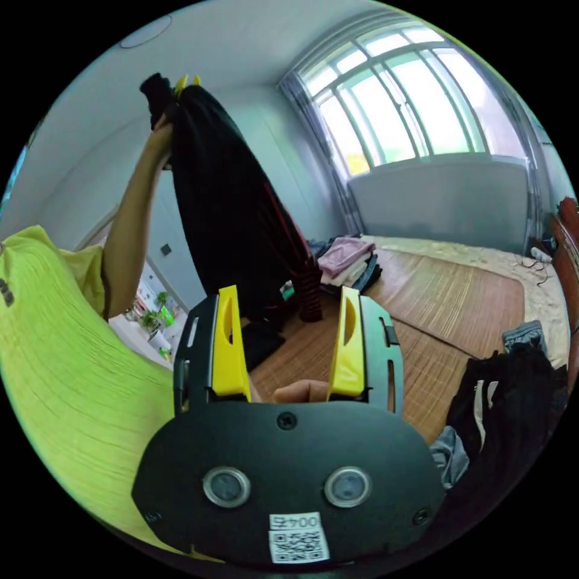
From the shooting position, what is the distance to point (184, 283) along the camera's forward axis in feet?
4.912

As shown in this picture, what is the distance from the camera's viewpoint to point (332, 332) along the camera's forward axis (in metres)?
0.740

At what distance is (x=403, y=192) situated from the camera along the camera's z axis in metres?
1.316

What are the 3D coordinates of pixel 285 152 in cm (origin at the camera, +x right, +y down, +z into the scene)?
(-6.8, -168.8, 162.2)

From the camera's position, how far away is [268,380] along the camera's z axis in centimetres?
64.2

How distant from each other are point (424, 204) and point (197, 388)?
196.9cm

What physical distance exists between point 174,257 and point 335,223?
2008 millimetres

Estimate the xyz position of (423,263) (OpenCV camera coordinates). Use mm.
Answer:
(769, -177, 802)

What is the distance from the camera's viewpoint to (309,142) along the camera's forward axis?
168.4 cm

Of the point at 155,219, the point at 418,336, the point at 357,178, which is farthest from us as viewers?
the point at 357,178

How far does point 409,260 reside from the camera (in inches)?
34.70

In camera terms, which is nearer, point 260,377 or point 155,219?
point 260,377

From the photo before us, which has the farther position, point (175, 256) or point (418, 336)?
point (175, 256)

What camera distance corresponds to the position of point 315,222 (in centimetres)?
205.5

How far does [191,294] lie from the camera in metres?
1.553

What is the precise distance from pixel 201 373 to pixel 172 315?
4308 mm

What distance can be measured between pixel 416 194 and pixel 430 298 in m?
1.300

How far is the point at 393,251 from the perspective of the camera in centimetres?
103.2

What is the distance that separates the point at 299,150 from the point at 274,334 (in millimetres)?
2173

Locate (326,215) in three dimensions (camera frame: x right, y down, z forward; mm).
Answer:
(472, -1046, 2090)

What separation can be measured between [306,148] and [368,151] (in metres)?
0.788

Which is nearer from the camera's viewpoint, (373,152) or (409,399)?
(409,399)

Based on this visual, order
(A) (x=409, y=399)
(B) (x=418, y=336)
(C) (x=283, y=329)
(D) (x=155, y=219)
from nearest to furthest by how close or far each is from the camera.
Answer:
(A) (x=409, y=399) < (B) (x=418, y=336) < (C) (x=283, y=329) < (D) (x=155, y=219)
